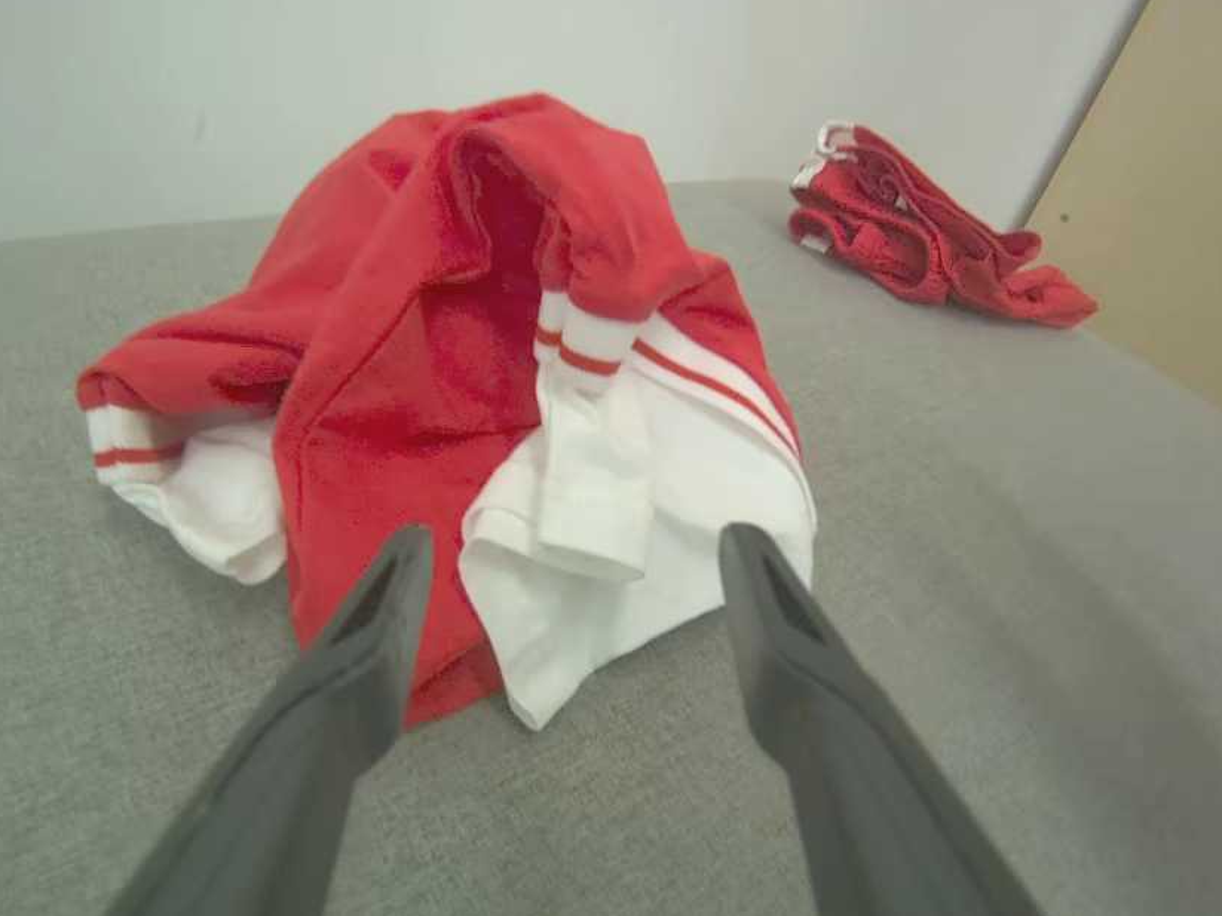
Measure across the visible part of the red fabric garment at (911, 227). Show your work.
True size ≈ 20.0 cm
Opposite edges: (804, 168), (1081, 321)
Size in pixels = sqrt((1081 - 804)^2 + (321 - 168)^2) = 316 px
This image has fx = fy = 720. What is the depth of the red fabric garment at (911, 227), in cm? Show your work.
Depth = focal length * true size / size in pixels = 720 * 20.0 / 316 = 45.6 cm
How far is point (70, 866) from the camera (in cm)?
13.6
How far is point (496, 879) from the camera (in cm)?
15.3
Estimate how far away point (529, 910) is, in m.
0.150
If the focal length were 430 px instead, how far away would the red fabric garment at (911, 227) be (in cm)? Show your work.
Depth = focal length * true size / size in pixels = 430 * 20.0 / 316 = 27.2 cm
